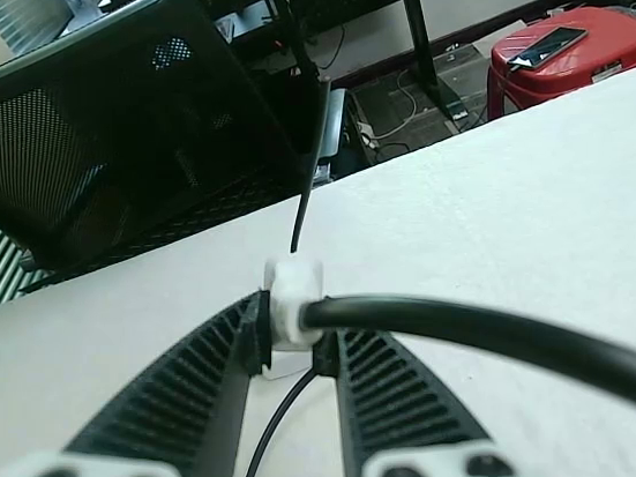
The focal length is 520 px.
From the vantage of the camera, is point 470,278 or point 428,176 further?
point 428,176

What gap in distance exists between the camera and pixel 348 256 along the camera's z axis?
40.2 cm

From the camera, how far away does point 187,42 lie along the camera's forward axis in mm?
618

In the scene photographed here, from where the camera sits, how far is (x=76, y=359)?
16.39 inches

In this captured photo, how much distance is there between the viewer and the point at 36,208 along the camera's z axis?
0.752 meters

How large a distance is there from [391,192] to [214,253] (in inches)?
6.51

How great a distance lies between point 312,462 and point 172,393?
0.209 meters

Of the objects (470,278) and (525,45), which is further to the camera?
(525,45)

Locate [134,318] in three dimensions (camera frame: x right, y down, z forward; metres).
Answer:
(-0.152, 0.066, 0.432)

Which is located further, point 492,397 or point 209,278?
point 209,278

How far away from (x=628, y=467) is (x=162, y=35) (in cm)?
59.2

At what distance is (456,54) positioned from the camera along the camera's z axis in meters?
2.175

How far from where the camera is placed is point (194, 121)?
71.2cm

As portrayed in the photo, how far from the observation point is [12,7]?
4.890 ft

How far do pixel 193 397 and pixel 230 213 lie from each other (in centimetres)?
68.4

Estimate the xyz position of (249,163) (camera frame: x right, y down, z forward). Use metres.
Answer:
(-0.101, -0.112, 0.772)

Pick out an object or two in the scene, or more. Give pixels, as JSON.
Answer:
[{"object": "white plug", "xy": [289, 293]}]

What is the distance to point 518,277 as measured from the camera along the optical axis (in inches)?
13.25
